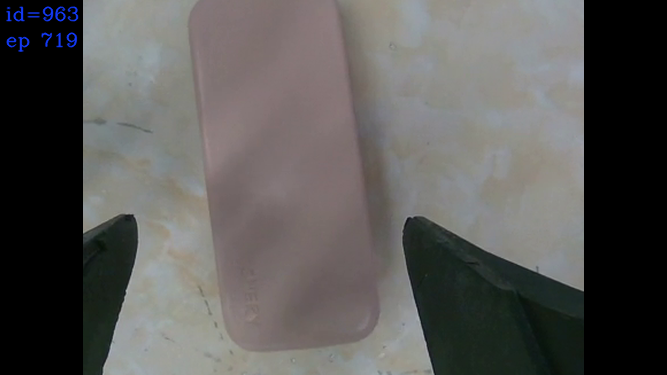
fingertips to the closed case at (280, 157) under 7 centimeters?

yep

